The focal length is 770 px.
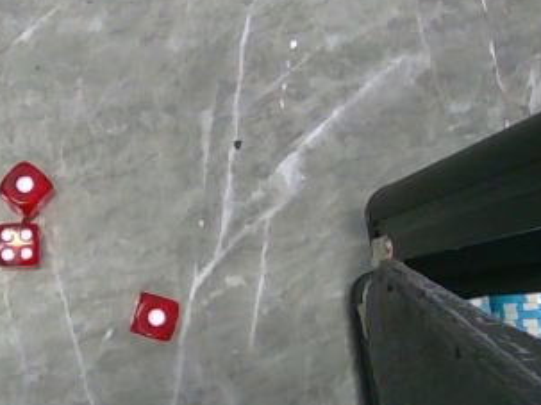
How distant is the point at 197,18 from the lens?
1.155 ft

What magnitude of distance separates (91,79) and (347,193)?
0.417ft

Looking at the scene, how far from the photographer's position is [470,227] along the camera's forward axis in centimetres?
24.2

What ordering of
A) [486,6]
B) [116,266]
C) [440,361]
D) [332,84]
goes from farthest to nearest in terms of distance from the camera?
[486,6] > [332,84] > [116,266] > [440,361]

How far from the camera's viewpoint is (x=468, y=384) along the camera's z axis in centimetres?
10.1

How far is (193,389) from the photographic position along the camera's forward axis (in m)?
0.331

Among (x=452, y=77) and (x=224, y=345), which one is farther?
(x=452, y=77)

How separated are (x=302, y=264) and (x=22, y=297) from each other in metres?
0.124

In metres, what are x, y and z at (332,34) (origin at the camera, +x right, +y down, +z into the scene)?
(0.028, -0.079, 0.369)

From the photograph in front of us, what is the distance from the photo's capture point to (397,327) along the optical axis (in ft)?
0.433

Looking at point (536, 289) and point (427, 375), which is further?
point (536, 289)

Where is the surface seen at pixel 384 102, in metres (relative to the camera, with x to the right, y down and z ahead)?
(0.053, -0.047, 0.372)

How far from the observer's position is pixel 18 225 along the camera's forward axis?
0.309 metres

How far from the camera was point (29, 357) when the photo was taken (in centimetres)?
31.4

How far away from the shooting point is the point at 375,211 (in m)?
0.305

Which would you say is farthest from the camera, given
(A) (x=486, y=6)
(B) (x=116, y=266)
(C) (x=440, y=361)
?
(A) (x=486, y=6)

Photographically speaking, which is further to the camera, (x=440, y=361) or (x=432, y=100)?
(x=432, y=100)

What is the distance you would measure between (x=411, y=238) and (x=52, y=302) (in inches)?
5.88

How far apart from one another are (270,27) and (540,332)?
0.575ft

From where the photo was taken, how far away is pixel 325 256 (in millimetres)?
355

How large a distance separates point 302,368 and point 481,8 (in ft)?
0.645

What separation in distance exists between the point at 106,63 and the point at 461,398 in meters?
0.268

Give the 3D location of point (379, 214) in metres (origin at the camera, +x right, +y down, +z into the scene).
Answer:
(0.040, 0.005, 0.300)
